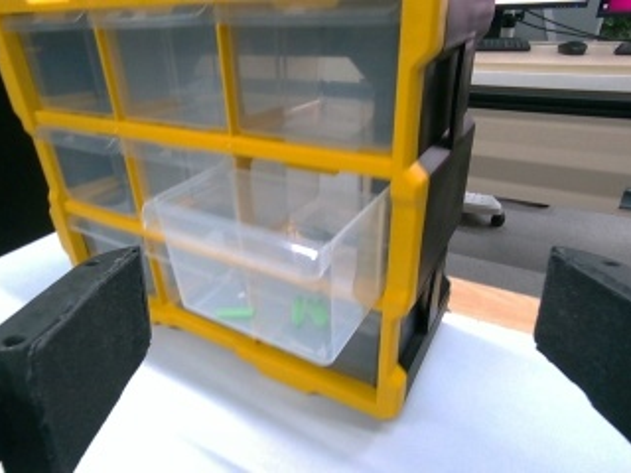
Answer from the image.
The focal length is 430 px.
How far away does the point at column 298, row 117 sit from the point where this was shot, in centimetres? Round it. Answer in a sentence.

It's roughly 27 centimetres from the lens.

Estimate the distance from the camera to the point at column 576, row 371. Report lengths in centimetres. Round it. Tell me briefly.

9 centimetres.

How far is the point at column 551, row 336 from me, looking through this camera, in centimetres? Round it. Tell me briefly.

Roughly 9 centimetres from the viewpoint.

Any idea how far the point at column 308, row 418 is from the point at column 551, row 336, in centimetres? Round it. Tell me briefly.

Best guess: 28 centimetres.

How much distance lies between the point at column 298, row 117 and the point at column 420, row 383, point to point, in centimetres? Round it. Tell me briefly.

Looks like 25 centimetres.

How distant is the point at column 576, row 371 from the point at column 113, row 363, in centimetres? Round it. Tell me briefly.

Best guess: 9 centimetres.

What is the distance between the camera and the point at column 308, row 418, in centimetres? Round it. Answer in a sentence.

The camera is 34 centimetres from the point at column 308, row 418.

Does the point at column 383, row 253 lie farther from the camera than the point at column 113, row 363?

yes

